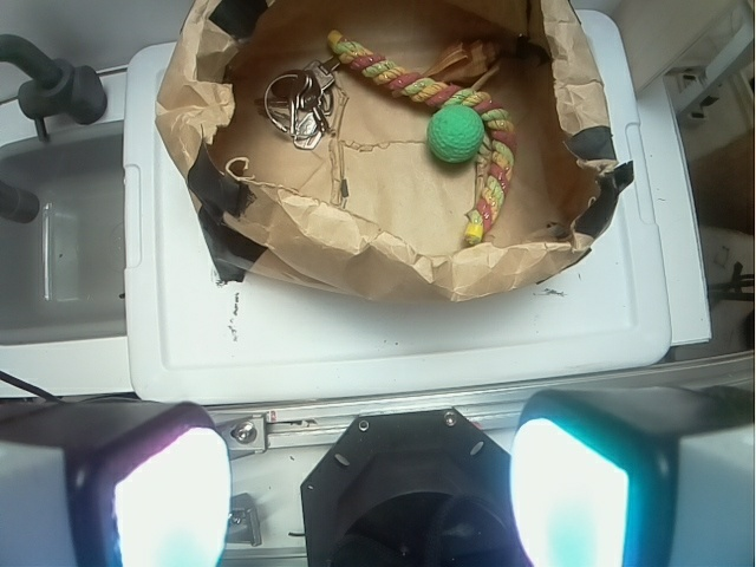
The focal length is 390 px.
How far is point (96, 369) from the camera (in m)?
0.330
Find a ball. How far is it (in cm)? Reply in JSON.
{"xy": [455, 134], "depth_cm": 28.9}
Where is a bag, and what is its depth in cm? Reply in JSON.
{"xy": [354, 236], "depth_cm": 20.2}
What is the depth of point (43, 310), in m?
0.341
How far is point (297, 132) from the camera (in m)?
0.322
